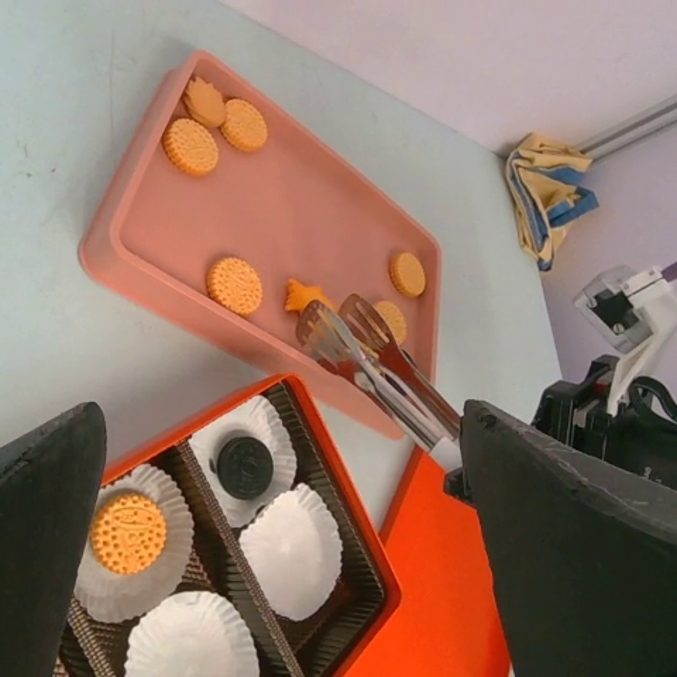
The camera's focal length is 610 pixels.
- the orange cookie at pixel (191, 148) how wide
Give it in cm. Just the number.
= 4.6
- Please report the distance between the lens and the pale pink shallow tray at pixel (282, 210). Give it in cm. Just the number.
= 55.2
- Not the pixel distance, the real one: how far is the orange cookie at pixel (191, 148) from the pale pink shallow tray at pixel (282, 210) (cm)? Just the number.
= 10.6
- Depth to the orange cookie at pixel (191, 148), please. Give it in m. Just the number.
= 0.484
